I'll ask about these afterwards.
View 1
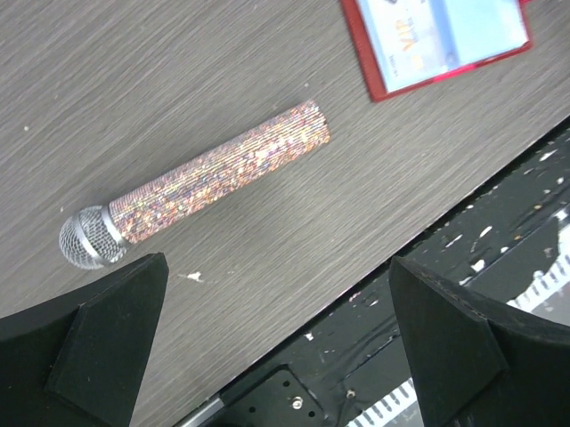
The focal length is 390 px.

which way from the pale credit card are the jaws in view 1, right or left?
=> left
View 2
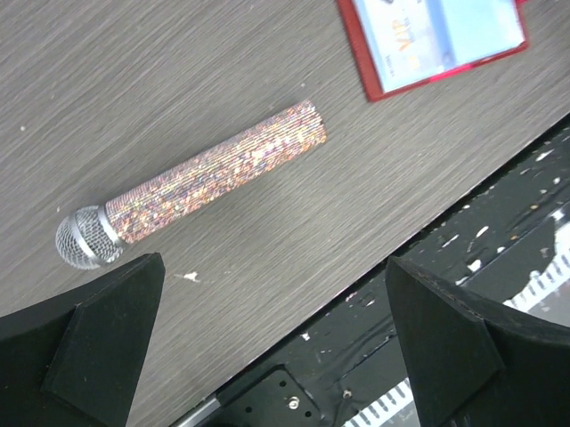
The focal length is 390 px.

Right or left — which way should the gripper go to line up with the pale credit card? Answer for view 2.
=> right
